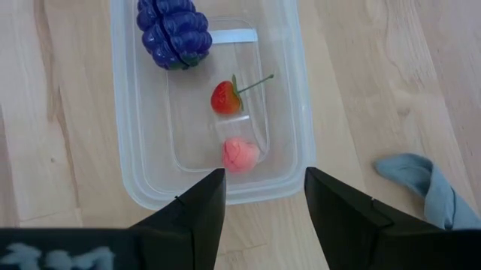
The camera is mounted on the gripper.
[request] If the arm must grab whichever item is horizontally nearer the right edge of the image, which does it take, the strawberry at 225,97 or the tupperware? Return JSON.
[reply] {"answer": "the strawberry"}
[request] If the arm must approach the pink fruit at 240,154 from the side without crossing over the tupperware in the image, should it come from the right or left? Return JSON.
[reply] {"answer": "right"}
